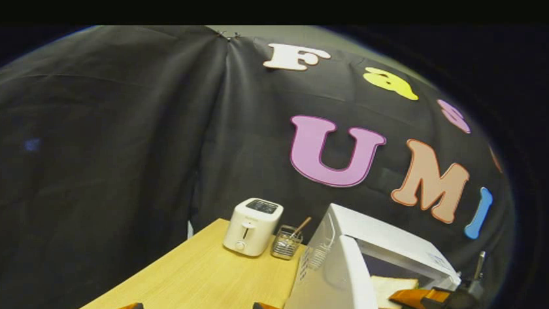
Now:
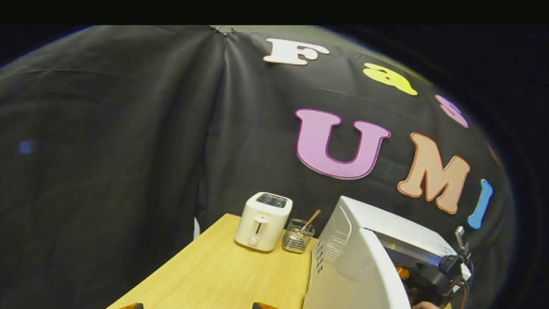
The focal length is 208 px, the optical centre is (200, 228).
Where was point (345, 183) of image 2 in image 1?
[337, 191]
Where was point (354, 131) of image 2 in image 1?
[349, 138]
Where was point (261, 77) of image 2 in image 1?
[260, 82]
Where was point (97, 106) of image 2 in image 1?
[95, 110]
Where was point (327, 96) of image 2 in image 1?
[325, 102]
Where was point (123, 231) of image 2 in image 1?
[115, 230]
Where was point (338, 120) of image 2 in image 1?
[333, 126]
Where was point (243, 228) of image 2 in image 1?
[231, 233]
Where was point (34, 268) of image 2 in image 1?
[29, 260]
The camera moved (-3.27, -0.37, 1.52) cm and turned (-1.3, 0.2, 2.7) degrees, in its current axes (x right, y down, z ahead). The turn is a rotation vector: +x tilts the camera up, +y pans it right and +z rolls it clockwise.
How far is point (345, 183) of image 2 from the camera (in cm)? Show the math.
In image 1: (337, 191)
Lens distortion: too large to triangulate
Estimated depth ~ 57.4 cm
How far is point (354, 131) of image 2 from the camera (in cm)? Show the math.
In image 1: (349, 138)
Lens distortion: too large to triangulate
Estimated depth ~ 46.9 cm
